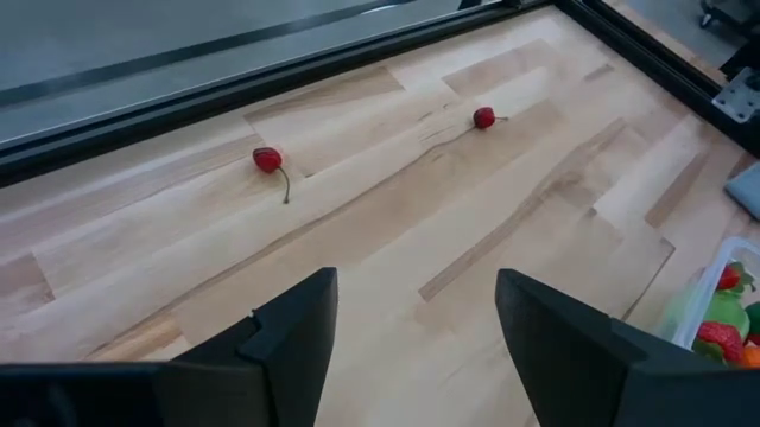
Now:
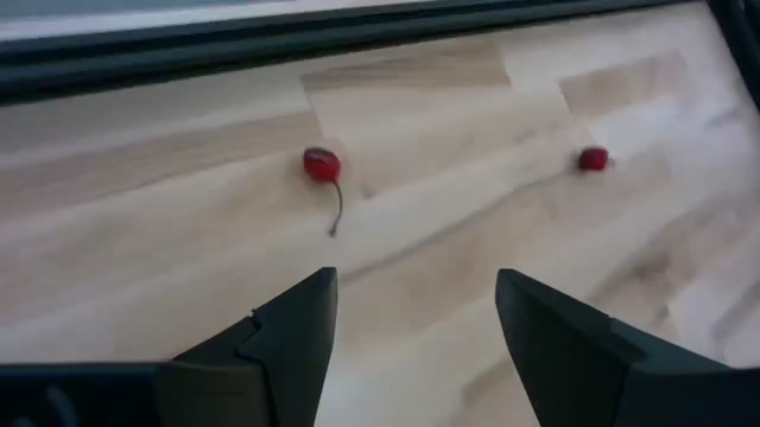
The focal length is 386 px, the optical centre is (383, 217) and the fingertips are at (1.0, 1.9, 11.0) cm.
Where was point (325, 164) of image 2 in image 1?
[270, 154]
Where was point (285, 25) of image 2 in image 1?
[228, 84]
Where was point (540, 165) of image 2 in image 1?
[443, 131]
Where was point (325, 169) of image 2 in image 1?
[271, 157]
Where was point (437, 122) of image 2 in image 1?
[352, 121]
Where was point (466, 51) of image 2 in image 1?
[363, 75]
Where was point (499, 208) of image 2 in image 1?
[417, 163]
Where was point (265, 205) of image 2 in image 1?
[231, 195]
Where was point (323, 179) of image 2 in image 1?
[271, 170]
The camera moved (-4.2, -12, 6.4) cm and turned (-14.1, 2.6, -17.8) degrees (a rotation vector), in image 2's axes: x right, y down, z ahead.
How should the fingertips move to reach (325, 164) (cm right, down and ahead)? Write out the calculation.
Match in image 1: (270, 154)
Lens distortion: small
With the camera's turn undone = (270, 154) rotated by (14.1, -2.6, 17.8) degrees = (283, 11)
Parallax in y = 11 - 164 = -153 px
Pixels from centre = 11 - 217 = -206 px
Depth = (focal length * move down - pixels from centre * move ahead) / parallax = (386 * (-12) - (-206) * 6.4) / (-153) = (-4632 - (-1318.4)) / (-153) = -3313.6 / (-153) = 21.7 cm
Right of the camera = (x - centre x) * depth / focal length = (325 - 383) * 21.7 / 386 = -3.3 cm
Down from the camera = (y - centre y) * depth / focal length = (164 - 217) * 21.7 / 386 = -3.0 cm
Offset = (right, down, depth) - fingertips = (-3.3, -3.0, 21.7) - (1.0, 1.9, 11.0) = (-4.3, -4.9, 10.7) cm
Would the fingertips close on that exact spot? no
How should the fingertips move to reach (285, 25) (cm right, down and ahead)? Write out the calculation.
Match in image 1: (228, 84)
Lens distortion: small
With the camera's turn undone = (228, 84) rotated by (14.1, -2.6, 17.8) degrees = (256, -91)
Parallax in y = -91 - 25 = -116 px
Pixels from centre = -91 - 217 = -308 px
Depth = (focal length * move down - pixels from centre * move ahead) / parallax = (386 * (-12) - (-308) * 6.4) / (-116) = (-4632 - (-1971.2)) / (-116) = -2660.8 / (-116) = 22.9 cm
Right of the camera = (x - centre x) * depth / focal length = (285 - 383) * 22.9 / 386 = -5.8 cm
Down from the camera = (y - centre y) * depth / focal length = (25 - 217) * 22.9 / 386 = -11.4 cm
Offset = (right, down, depth) - fingertips = (-5.8, -11.4, 22.9) - (1.0, 1.9, 11.0) = (-6.8, -13.3, 11.9) cm
Would the fingertips close on that exact spot? no
